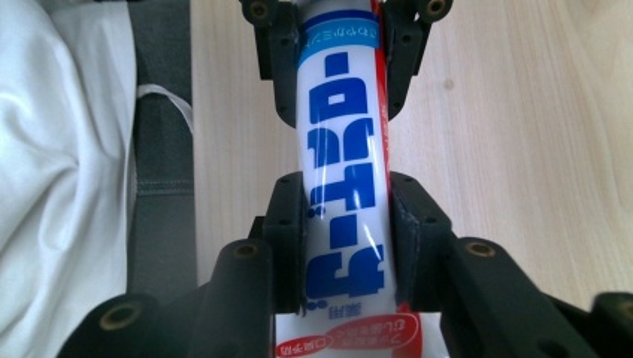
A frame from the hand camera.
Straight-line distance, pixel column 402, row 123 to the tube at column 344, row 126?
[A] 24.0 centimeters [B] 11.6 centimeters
[B]
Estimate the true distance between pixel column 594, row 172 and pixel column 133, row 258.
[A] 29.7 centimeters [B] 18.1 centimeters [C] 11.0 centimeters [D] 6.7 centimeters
[A]
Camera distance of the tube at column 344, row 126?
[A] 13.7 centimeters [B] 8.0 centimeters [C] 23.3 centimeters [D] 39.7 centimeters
[B]
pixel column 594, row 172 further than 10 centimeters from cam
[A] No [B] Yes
[B]
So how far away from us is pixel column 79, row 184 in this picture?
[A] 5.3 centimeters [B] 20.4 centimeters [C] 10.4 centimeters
[B]
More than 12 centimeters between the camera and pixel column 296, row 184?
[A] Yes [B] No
[B]
